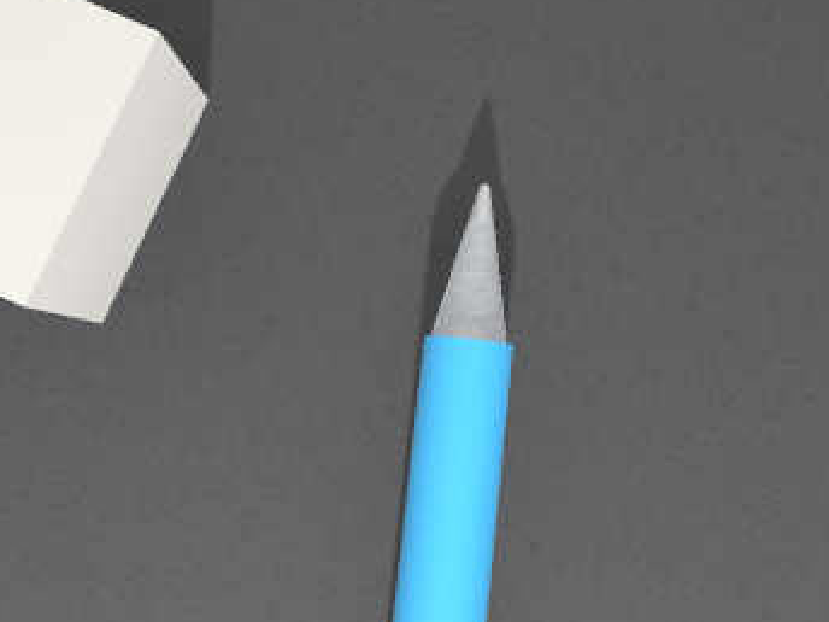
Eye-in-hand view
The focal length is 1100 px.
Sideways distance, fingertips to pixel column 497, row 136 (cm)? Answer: 1.5cm to the right, approximately.
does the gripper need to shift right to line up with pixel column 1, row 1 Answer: no
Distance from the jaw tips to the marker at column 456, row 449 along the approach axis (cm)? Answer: 7.4cm more.
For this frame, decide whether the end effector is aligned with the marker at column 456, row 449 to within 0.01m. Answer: no
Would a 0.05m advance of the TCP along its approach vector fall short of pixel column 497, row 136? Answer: yes
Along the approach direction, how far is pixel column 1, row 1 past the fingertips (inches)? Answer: 3.3in from the fingertips.
